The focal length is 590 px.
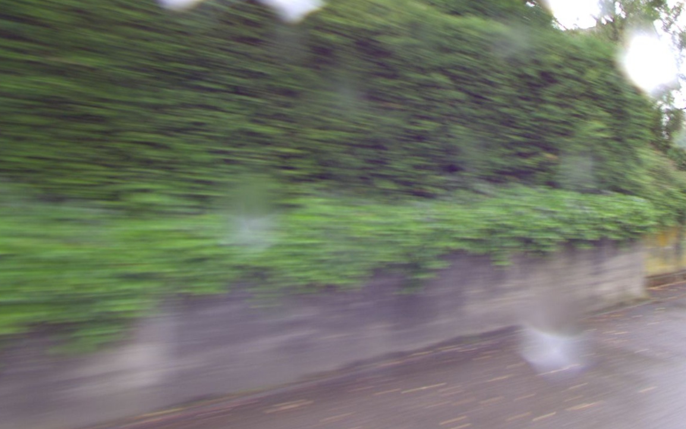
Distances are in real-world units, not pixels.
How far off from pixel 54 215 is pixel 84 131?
24.3 inches

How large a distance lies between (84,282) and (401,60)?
11.6ft

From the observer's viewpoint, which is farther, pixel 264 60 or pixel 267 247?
pixel 264 60

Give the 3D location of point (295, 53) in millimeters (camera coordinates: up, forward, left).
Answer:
(1303, 5016, 387)

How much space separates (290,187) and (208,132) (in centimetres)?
88

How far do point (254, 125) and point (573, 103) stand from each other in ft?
15.0

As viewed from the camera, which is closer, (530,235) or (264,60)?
(264,60)

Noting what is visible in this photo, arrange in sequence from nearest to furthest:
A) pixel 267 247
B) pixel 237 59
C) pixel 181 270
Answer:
pixel 181 270 → pixel 267 247 → pixel 237 59

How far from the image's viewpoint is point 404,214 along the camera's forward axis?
5.19 metres

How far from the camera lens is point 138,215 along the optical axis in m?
4.34

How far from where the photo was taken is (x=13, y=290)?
3531 millimetres

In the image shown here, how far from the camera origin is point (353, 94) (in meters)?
5.48

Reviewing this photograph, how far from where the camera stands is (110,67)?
4.19 m

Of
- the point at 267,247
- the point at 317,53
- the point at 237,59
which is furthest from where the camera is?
the point at 317,53

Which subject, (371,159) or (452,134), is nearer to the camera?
(371,159)

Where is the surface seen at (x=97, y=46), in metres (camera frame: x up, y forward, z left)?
(1.09, 4.16, 1.64)

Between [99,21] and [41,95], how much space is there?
59cm

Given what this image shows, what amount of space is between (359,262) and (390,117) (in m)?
1.51

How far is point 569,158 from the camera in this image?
7.47 metres

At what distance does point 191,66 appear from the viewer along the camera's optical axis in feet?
14.9

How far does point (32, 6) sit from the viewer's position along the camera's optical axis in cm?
384

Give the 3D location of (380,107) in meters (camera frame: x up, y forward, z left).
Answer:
(1.02, 5.79, -0.37)

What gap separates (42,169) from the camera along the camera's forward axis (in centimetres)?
414
